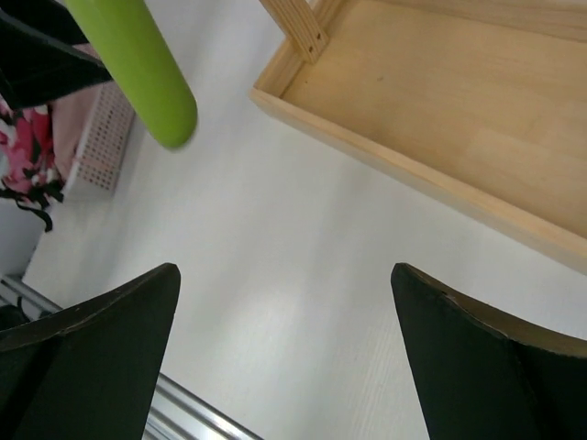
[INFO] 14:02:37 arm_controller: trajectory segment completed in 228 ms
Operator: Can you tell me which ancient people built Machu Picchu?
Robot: The Inca.
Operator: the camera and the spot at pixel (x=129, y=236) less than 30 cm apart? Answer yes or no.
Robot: no
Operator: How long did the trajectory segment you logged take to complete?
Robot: The trajectory segment took 228 ms to complete.
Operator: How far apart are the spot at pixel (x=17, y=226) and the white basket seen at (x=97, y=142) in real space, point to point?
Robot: 35.7 cm
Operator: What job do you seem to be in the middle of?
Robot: The task isn't certain, but it may involve moving things into or out of the wooden tray.
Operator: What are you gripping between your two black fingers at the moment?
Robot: Nothing.
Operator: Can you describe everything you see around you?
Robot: I see a pale tabletop with a shallow light-wood tray on it and a rounded green object at the upper left beside something dark. A white basket and some pink and floral fabric are at the left, with a metal rail along the table's near edge. My two black fingers are open at the bottom of the view.
